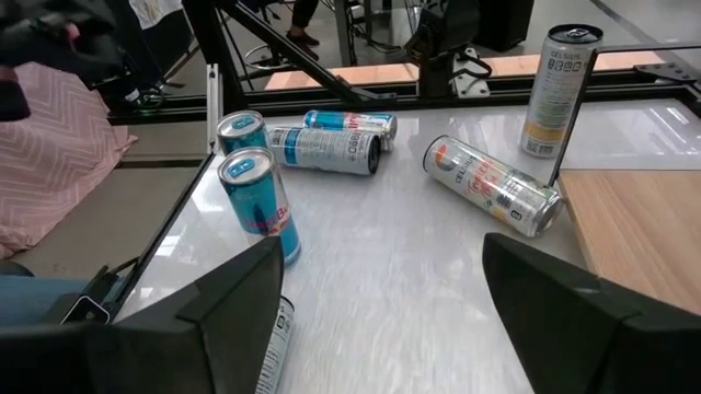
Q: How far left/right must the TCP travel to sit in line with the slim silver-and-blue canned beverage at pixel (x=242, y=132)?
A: 4.8 inches to the left, roughly.
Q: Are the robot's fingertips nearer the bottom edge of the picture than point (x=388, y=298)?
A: No.
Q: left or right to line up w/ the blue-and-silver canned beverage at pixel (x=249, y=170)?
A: left
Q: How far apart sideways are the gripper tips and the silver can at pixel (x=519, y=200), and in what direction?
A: Just about 6.5 inches to the right.
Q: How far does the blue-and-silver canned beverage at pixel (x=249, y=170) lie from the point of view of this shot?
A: Maybe 12.6 inches.
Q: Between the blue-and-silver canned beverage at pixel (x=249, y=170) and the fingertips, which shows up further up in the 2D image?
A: The blue-and-silver canned beverage at pixel (x=249, y=170) is further up in the 2D image.
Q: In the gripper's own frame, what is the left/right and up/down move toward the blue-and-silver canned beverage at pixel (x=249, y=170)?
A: It's 4.0 inches to the left and 1.4 inches down in the gripper's frame.
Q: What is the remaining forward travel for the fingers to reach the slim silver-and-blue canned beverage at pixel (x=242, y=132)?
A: 10.6 inches ahead.
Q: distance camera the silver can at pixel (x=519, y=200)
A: About 14.3 inches from the camera.
